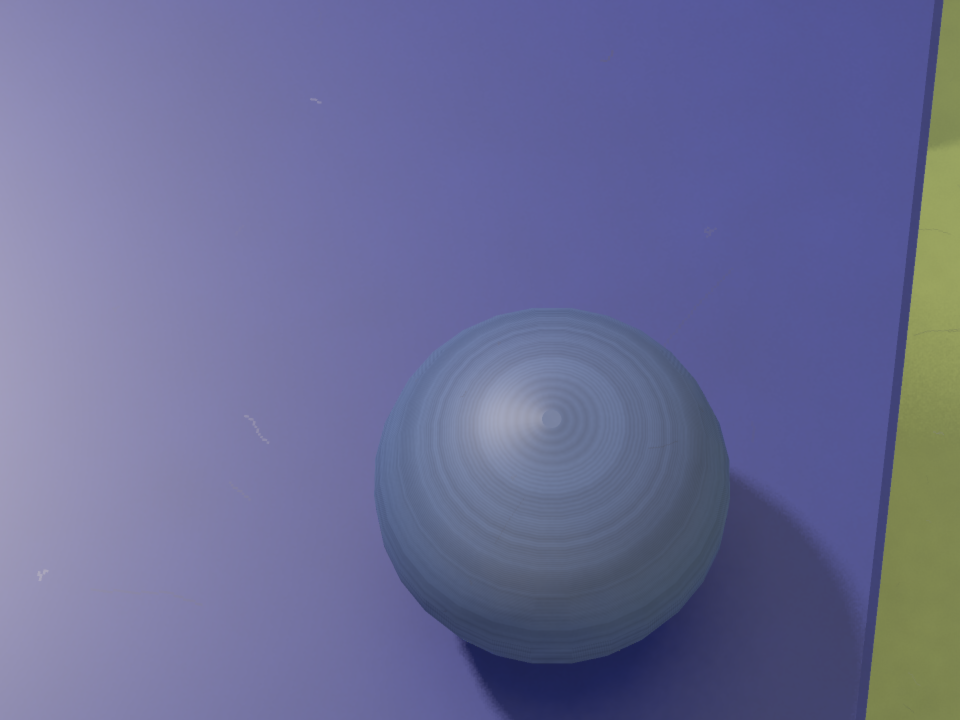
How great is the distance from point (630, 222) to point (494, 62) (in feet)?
0.153

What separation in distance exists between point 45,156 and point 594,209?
115 mm

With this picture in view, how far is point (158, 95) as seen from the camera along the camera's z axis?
2.205 feet

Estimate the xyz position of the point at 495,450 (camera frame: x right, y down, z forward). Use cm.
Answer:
(0.3, 1.6, 57.0)

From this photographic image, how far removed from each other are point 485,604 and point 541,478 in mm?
27

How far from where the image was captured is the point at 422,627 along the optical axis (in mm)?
625

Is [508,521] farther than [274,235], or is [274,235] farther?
[274,235]

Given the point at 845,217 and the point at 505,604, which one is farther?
the point at 845,217

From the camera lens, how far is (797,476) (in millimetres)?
636

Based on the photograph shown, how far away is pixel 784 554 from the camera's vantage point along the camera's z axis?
629 millimetres

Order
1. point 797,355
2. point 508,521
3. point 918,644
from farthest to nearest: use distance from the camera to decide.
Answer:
1. point 918,644
2. point 797,355
3. point 508,521

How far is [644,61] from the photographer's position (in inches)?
26.48

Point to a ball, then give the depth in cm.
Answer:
(552, 485), 56.7 cm

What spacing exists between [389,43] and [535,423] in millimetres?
135

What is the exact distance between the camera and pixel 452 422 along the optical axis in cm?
57.5

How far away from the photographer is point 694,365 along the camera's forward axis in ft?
2.118

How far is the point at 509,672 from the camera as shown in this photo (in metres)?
0.621

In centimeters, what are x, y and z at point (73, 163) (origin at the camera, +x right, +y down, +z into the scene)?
(-8.5, -4.1, 66.6)
